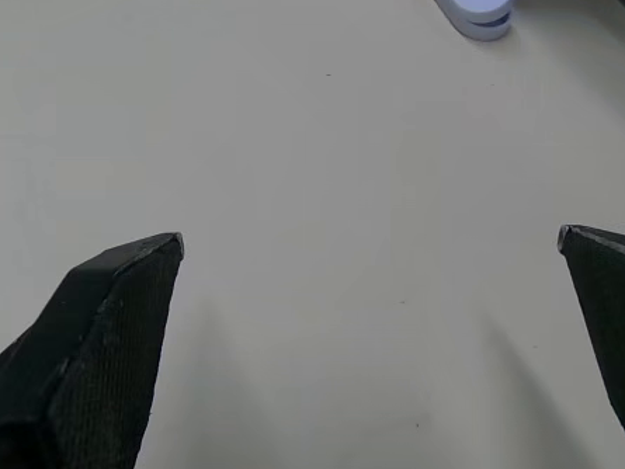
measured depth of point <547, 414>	0.144 m
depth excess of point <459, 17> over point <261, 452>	0.086 m
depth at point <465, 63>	0.211 m
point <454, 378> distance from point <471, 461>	0.020 m
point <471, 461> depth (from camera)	0.137 m
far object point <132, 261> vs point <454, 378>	point <454, 378>
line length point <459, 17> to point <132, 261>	0.181 m
